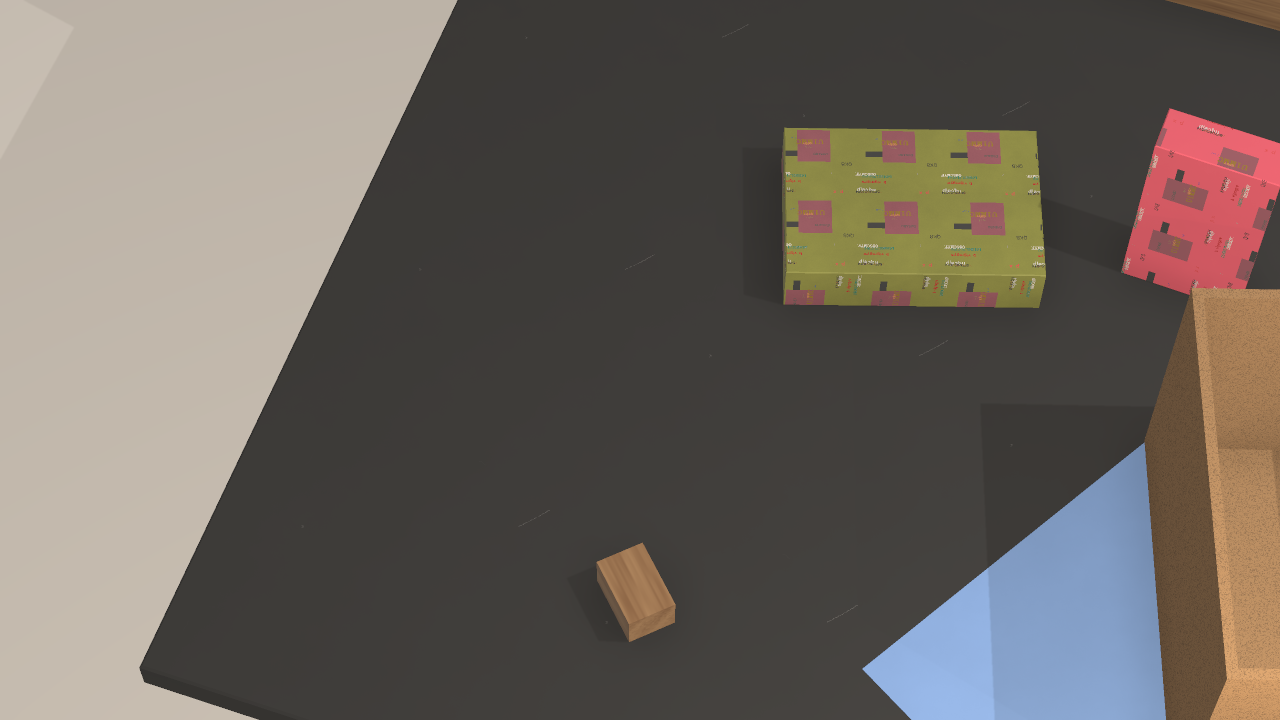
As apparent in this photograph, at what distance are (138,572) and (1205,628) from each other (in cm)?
137.2

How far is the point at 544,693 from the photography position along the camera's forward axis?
210.2 centimetres

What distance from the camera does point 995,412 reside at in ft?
7.293

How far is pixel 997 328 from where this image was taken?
2262 mm

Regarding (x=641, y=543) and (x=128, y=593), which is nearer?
(x=641, y=543)

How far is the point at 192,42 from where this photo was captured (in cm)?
332.7

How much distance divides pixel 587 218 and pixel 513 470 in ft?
0.778

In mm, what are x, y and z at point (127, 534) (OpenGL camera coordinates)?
(-535, -182, -3001)

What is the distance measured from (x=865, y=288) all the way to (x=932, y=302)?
0.057m

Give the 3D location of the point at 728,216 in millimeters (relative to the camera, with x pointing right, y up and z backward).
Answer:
(71, 116, -2316)

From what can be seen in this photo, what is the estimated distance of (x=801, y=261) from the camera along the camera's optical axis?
223.7cm

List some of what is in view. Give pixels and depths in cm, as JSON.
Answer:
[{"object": "box", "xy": [912, 218], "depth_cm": 225.7}]

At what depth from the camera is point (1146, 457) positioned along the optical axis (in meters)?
2.199

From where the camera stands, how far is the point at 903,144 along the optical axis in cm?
229.3

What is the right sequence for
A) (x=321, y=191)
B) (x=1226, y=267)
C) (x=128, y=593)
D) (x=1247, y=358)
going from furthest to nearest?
(x=321, y=191) > (x=128, y=593) > (x=1226, y=267) > (x=1247, y=358)

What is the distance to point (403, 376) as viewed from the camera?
7.346ft

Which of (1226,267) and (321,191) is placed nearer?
(1226,267)

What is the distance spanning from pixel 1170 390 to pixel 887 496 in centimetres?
23.2
